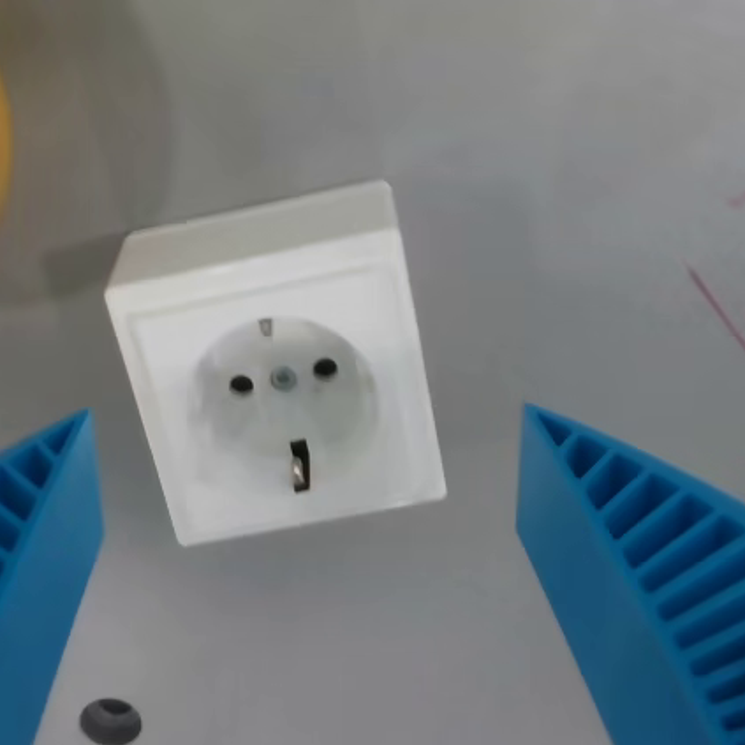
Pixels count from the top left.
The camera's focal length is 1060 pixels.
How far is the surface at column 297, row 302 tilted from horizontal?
6°
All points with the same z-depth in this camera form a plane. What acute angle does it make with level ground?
21°
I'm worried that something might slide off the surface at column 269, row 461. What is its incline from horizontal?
56°
